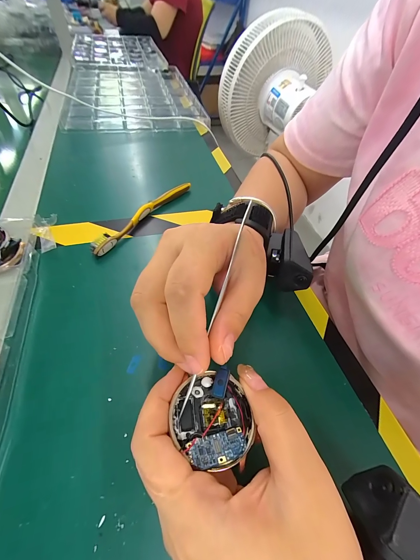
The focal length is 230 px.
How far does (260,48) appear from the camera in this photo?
0.620m

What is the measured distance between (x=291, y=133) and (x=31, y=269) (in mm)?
319

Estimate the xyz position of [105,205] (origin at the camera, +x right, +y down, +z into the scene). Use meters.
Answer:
(-0.270, -0.192, 0.593)

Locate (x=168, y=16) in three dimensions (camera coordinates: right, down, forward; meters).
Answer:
(-0.202, -1.236, 1.133)

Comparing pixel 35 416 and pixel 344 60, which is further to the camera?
pixel 344 60

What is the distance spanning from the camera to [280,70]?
1.958 feet

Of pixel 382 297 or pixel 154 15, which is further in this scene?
pixel 154 15

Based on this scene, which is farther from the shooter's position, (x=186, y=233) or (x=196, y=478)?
(x=186, y=233)

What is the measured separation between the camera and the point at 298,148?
0.268 m

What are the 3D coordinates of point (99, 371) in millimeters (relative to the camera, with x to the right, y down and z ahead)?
(-91, 75, 183)

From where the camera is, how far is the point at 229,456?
0.104 m

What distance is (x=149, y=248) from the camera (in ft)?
0.915

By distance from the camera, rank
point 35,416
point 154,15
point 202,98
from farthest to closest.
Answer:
point 202,98, point 154,15, point 35,416

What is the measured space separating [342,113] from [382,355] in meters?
0.214

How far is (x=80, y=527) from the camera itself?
129mm

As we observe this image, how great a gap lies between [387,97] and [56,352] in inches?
12.88

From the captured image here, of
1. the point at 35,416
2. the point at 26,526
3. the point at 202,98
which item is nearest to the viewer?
the point at 26,526

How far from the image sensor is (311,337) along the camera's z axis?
0.751 feet

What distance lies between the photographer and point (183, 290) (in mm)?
106

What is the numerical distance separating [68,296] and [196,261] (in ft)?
0.584

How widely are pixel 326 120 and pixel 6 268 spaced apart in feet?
1.142

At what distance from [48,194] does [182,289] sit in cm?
55.8

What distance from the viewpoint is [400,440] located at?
18.4cm
